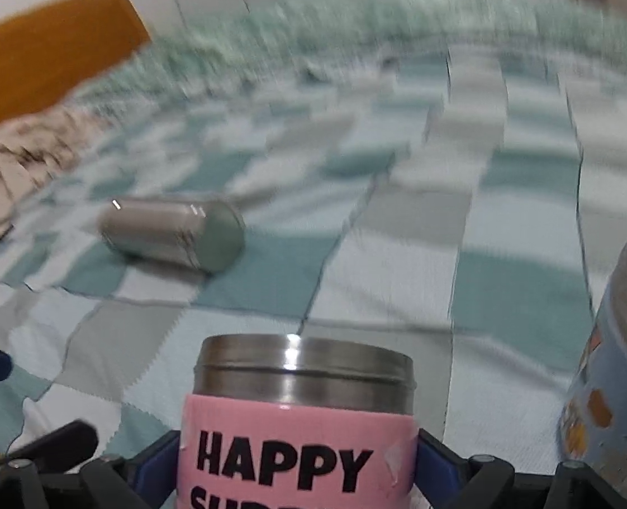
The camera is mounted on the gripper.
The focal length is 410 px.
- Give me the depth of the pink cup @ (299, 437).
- 90 millimeters
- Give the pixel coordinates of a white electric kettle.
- No white electric kettle in this image
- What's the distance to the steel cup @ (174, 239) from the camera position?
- 336 millimeters
